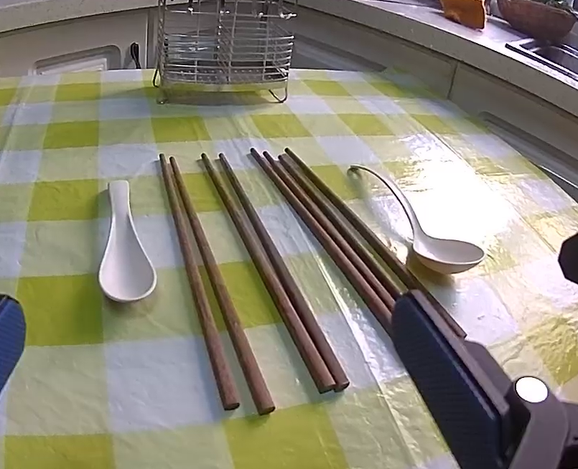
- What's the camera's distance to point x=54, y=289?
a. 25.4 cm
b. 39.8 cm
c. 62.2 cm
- a.
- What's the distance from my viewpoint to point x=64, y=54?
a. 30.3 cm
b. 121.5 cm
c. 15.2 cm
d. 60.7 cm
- d.
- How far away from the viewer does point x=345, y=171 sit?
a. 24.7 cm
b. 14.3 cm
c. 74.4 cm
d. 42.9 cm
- d.
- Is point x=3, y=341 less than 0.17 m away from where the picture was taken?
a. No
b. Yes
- b.
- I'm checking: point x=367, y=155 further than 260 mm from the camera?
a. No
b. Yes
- b.
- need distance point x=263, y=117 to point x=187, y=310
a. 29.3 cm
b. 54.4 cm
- a.
